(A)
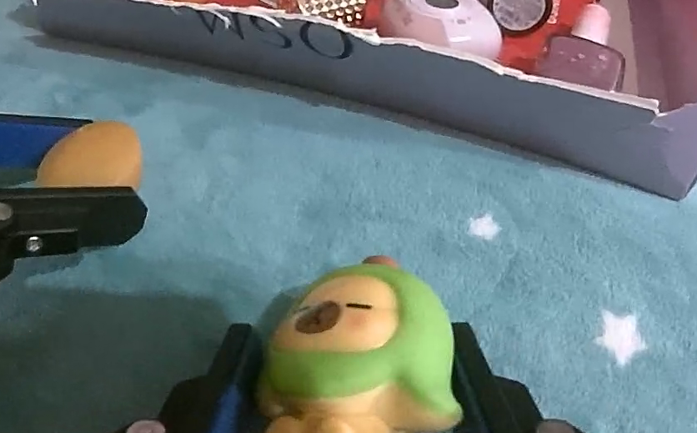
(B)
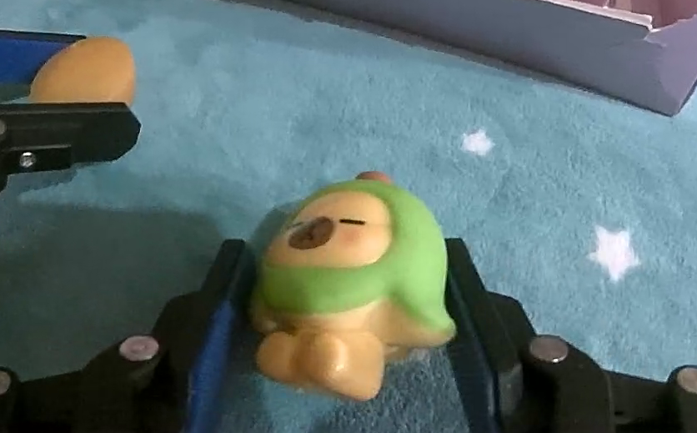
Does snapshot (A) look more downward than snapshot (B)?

No

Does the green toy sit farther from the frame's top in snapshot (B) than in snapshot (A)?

No

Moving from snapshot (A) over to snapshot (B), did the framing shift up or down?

Down

